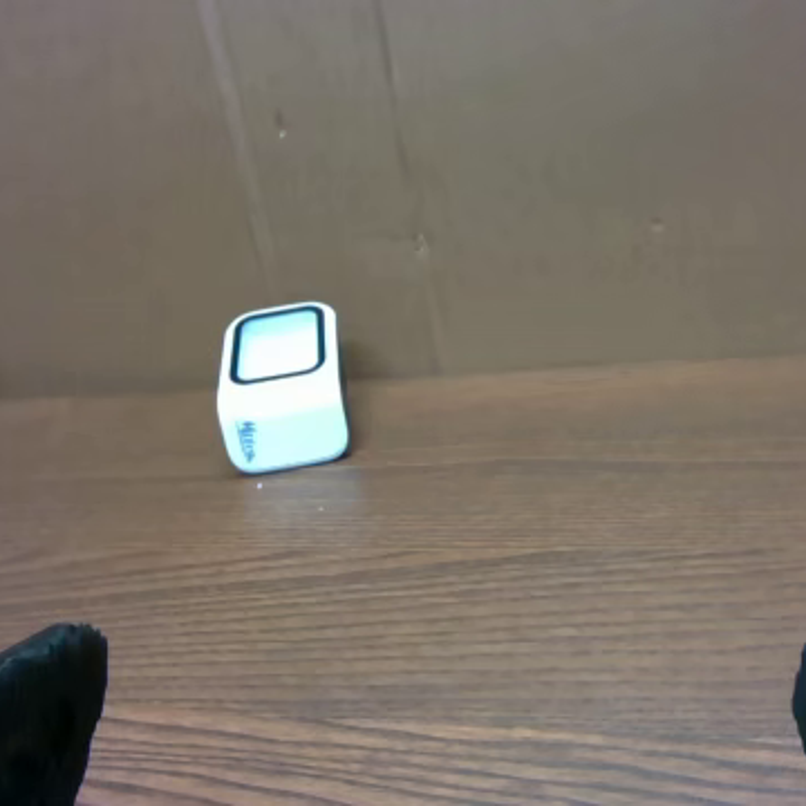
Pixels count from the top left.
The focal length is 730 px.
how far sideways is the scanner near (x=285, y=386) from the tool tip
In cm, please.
left: 12.1
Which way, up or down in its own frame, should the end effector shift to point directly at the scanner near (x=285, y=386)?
down
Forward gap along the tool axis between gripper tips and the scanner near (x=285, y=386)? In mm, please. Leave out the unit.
401
